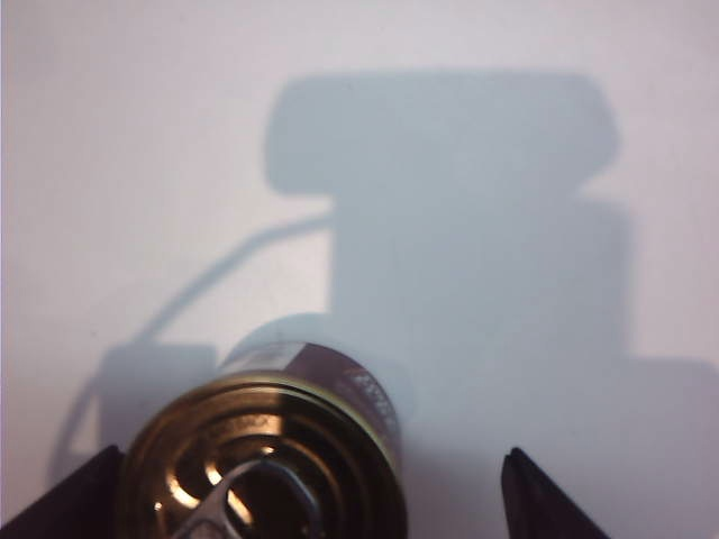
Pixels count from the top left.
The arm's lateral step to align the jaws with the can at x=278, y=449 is 0.7cm left.
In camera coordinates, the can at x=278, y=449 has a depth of 9.2cm.
